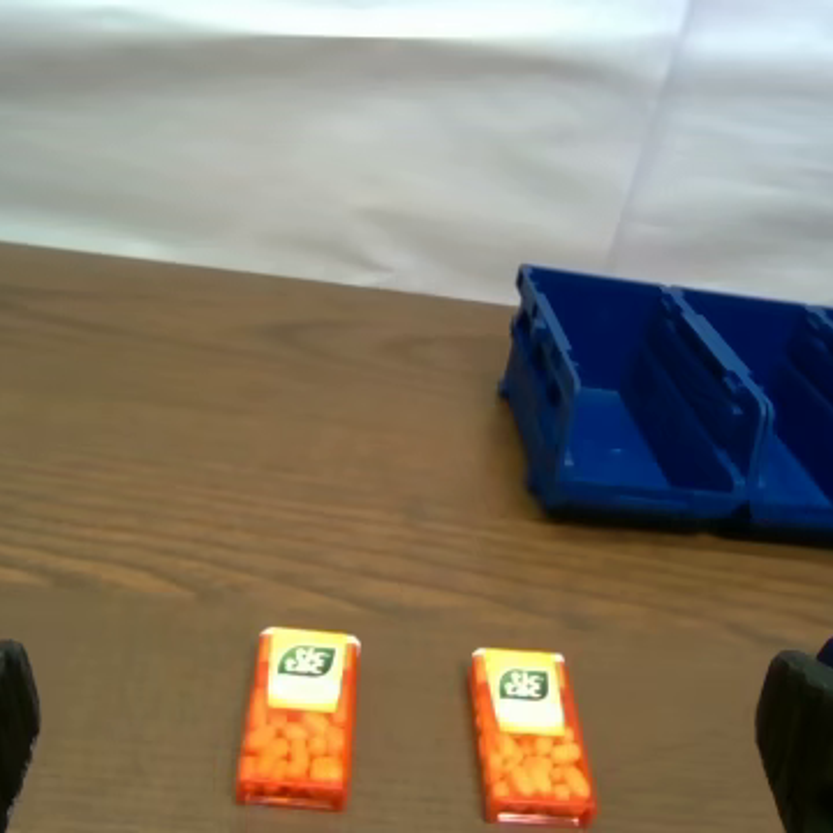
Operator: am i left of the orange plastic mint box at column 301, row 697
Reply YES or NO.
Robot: NO
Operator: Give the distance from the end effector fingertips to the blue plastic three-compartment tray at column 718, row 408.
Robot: 34.8 cm
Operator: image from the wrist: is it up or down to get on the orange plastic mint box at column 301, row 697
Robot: Down
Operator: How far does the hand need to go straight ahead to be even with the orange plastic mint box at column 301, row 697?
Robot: 12.5 cm
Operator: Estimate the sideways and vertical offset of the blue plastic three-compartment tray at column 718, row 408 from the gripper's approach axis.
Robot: Right by 15.8 cm, then down by 9.7 cm
